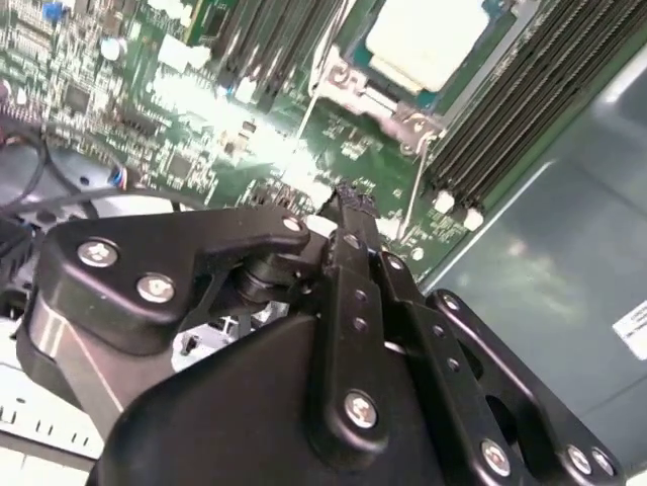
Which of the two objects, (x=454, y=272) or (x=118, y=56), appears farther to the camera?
(x=454, y=272)

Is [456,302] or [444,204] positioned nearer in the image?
[456,302]

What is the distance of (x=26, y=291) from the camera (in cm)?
21.0

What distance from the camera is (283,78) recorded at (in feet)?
0.633

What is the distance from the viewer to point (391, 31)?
0.175m

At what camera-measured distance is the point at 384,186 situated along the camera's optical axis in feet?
0.734

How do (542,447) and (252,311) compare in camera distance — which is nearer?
(542,447)

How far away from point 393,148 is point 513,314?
0.101 meters

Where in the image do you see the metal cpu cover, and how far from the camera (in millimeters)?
(349, 79), 189 millimeters

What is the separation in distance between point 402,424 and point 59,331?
62 millimetres

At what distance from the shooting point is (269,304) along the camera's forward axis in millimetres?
115

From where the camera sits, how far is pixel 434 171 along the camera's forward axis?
0.705ft

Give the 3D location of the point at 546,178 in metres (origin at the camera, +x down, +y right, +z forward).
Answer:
(-0.032, 0.115, 0.204)

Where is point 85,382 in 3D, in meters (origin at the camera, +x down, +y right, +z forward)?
(0.023, -0.039, 0.065)

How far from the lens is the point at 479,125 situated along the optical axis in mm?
202

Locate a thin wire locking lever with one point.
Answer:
(326, 46)

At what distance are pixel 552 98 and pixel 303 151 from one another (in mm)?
126

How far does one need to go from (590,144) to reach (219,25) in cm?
17.8

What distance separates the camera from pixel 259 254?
106 millimetres
